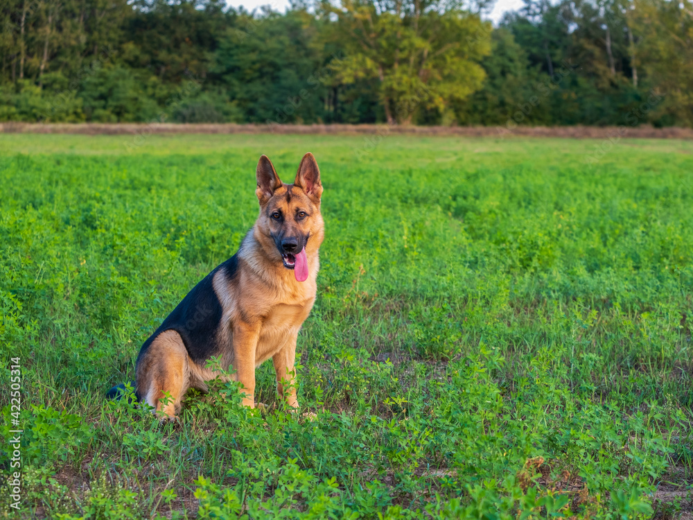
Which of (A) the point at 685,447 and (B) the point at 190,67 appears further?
(B) the point at 190,67

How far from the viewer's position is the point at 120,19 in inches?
2415

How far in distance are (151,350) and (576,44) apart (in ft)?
231

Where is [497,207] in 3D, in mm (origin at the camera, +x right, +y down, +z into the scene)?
(3159, -1091, 12430)

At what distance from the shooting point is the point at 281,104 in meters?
59.6

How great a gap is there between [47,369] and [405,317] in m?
3.32

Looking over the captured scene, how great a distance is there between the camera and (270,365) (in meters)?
5.07

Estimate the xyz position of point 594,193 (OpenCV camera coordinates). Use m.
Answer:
(5.92, -1.60, 14.23)

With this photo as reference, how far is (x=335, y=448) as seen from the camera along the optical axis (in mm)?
3381

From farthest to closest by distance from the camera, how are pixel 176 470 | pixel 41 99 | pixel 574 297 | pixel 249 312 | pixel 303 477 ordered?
1. pixel 41 99
2. pixel 574 297
3. pixel 249 312
4. pixel 176 470
5. pixel 303 477

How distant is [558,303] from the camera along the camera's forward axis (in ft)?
21.0

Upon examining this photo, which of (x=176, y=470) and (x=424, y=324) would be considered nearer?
(x=176, y=470)

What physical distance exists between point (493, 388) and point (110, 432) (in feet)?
7.78

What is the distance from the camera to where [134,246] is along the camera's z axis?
7.18m

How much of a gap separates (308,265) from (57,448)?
6.33ft

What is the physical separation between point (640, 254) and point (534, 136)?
39.2 meters

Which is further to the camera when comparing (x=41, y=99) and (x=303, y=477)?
(x=41, y=99)

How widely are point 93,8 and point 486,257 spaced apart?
64732 mm

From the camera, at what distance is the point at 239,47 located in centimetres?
6288

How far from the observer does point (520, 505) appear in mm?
2562

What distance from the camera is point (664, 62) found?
2034 inches

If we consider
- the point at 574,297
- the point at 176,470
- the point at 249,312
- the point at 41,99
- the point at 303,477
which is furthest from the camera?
the point at 41,99

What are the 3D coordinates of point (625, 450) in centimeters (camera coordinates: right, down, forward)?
(169, 115, 361)
